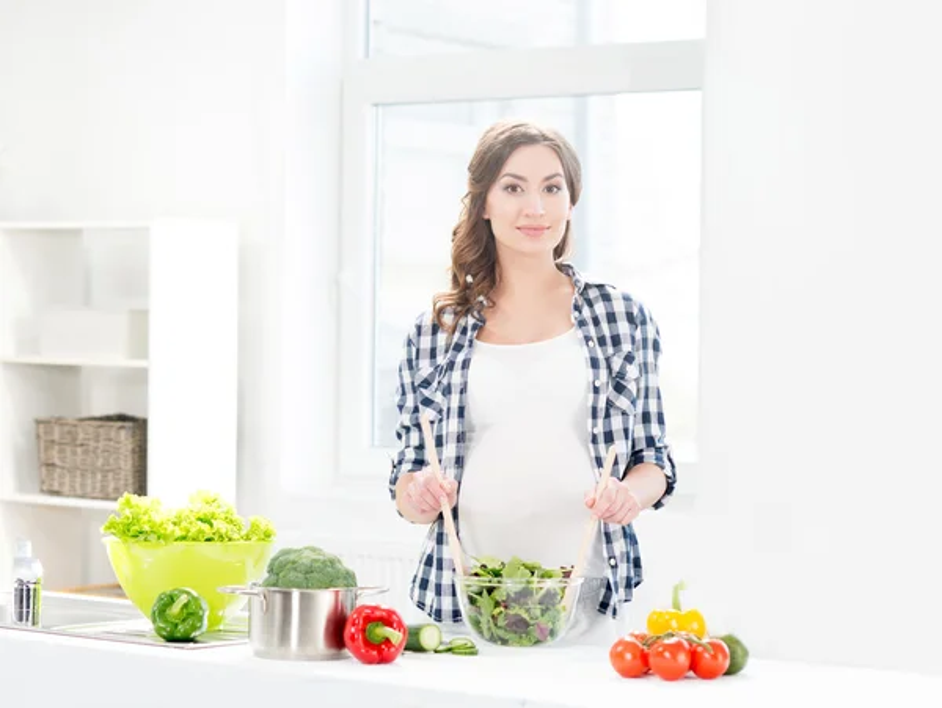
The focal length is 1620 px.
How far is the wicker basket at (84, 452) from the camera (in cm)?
484.0
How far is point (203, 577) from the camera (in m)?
2.715
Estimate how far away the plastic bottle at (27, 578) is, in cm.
277.9
